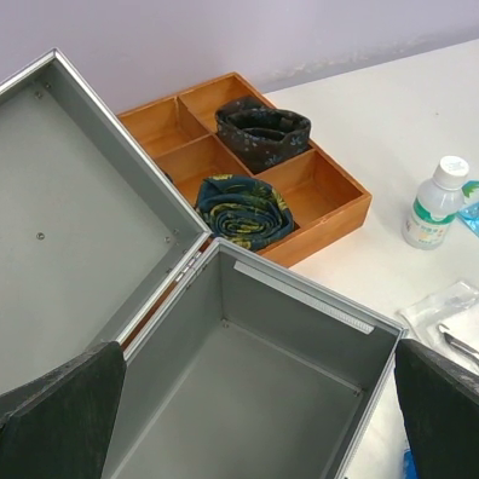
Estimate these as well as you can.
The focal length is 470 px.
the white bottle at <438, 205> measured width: 43 mm
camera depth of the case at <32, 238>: 306 mm
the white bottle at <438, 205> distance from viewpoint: 463 mm
